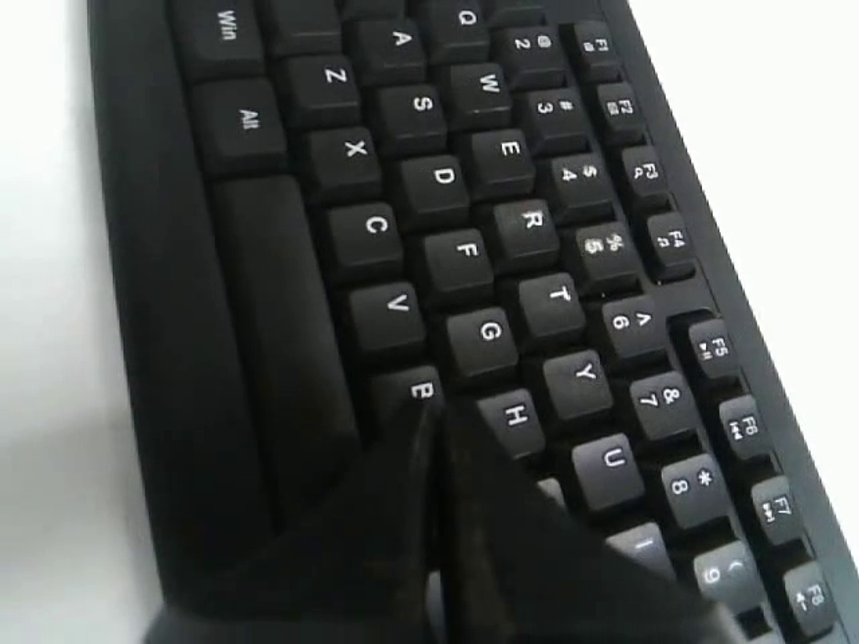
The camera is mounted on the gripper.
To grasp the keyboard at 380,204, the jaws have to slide left.
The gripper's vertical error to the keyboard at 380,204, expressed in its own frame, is 41mm up.
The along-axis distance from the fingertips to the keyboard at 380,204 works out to 45mm.
